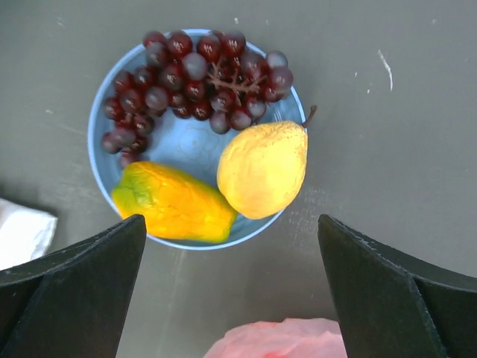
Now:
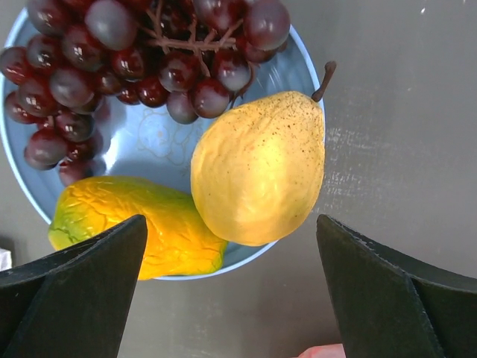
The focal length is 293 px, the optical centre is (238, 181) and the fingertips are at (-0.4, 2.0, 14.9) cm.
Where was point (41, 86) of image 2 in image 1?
[137, 94]
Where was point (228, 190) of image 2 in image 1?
[248, 170]
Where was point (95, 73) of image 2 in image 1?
[171, 92]
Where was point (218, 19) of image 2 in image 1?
[254, 72]
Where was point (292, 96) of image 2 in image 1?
[290, 123]
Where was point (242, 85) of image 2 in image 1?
[260, 113]
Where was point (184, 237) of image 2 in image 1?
[209, 206]
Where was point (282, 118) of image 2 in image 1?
[284, 133]
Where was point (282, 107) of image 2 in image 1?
[284, 127]
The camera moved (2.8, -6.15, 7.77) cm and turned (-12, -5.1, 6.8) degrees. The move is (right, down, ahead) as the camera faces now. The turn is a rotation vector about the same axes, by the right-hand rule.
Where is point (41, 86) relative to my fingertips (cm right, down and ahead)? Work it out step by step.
Match in image 1: (137, 94)
Lens distortion: small
With the camera's turn undone = (137, 94) rotated by (12, 5.1, -6.8) degrees = (144, 38)
Shift in x = 144 − 41 = 103 px
Pixels from centre = 144 − 238 = -94 px
Depth = (focal length × move right − pixels from centre × move ahead) / shift = (293 × 2.8 − (-94) × 7.77) / 103 = (820.4 − (-730.38)) / 103 = 1550.78 / 103 = 15.1 cm
Right of the camera ≈ -10.3 cm
Down from the camera ≈ -5.0 cm
From the fingertips = (right, down, depth) − fingertips = (-10.3, -5.0, 15.1) − (-0.4, 2.0, 14.9) = (-9.9, -7.0, 0.2) cm
Between the fingers? no
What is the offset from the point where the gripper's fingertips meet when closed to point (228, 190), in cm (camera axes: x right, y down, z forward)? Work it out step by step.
Match in image 1: (248, 170)
Lens distortion: small
With the camera's turn undone = (248, 170) rotated by (12, 5.1, -6.8) degrees = (270, 104)
Shift in y = 104 − 190 = -86 px
Pixels from centre = 104 − 181 = -77 px
Depth = (focal length × move down − pixels from centre × move ahead) / shift = (293 × (-6.15) − (-77) × 7.77) / (-86) = (-1801.95 − (-598.29)) / (-86) = -1203.66 / (-86) = 14.0 cm
Right of the camera = (x − centre x) × depth / focal length = (228 − 238) × 14.0 / 293 = -0.5 cm
Down from the camera = (y − centre y) × depth / focal length = (190 − 181) × 14.0 / 293 = 0.4 cm
From the fingertips = (right, down, depth) − fingertips = (-0.5, 0.4, 14.0) − (-0.4, 2.0, 14.9) = (-0.1, -1.6, -0.9) cm
Between the fingers? maybe
